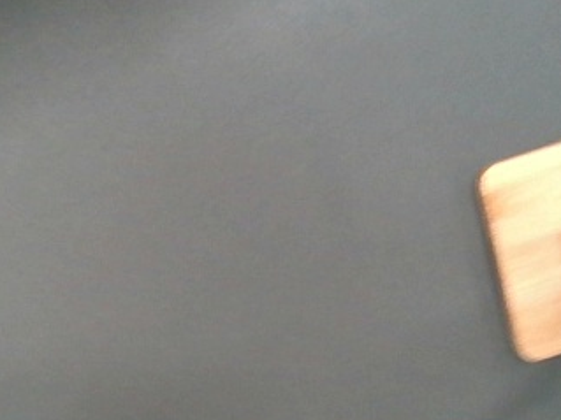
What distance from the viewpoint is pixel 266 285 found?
53.5 cm

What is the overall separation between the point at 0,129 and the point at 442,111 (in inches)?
13.08

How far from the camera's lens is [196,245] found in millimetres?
526

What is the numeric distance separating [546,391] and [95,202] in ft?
1.29

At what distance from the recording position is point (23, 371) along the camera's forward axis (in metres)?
0.52

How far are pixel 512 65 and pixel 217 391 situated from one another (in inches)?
13.19

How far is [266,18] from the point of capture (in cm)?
52.1

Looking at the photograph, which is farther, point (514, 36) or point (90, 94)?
point (514, 36)

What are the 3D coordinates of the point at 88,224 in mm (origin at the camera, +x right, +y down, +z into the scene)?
(-147, 11, 514)

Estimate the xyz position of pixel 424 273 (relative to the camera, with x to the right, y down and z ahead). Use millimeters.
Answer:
(112, 51, 550)

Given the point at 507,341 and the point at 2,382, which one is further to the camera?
the point at 507,341

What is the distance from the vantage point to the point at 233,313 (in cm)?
53.3

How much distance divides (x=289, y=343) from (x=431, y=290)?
120mm

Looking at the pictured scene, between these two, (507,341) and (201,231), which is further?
(507,341)

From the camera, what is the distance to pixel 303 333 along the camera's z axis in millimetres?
542

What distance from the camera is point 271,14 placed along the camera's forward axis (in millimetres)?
521

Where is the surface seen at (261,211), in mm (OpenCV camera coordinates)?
(-16, 2, 530)

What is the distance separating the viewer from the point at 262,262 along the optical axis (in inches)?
21.00

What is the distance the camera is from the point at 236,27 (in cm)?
51.8

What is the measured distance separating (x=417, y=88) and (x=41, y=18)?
0.928 feet

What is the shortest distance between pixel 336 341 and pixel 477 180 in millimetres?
164
